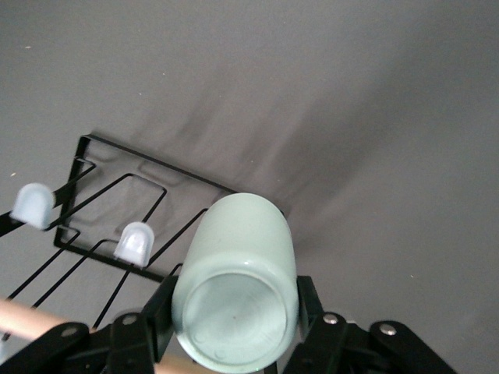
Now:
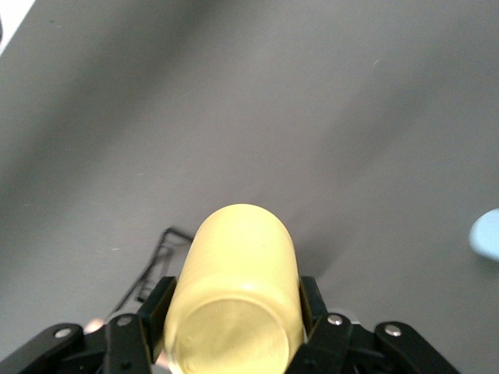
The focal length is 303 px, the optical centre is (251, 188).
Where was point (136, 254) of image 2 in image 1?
[48, 179]
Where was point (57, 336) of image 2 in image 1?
on the gripper
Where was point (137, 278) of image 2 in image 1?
[56, 216]
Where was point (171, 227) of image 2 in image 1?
[92, 131]
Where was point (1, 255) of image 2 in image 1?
out of view
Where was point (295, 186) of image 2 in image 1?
[276, 47]
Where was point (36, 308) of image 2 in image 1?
out of view
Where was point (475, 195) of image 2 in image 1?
out of view
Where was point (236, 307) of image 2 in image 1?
moved
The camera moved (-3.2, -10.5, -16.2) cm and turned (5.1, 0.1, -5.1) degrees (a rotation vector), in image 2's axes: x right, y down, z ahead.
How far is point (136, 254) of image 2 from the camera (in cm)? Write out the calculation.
In image 1: (48, 179)
Lens distortion: small
Without the rotation = (48, 179) rotated by (-5.1, -0.1, 5.1) degrees = (48, 188)
Parallax in x = 48 - 136 = -88 px
Pixels from centre = 48 - 251 = -203 px
Depth = (focal length × move right - pixels from centre × move ahead) / parallax = (303 × (-3.2) - (-203) × (-16.2)) / (-88) = (-969.6 - 3288.6) / (-88) = -4258.2 / (-88) = 48.4 cm
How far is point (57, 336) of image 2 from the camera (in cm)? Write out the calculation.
In image 1: it moves with the camera, so can't triangulate
Depth ≈ 10.2 cm
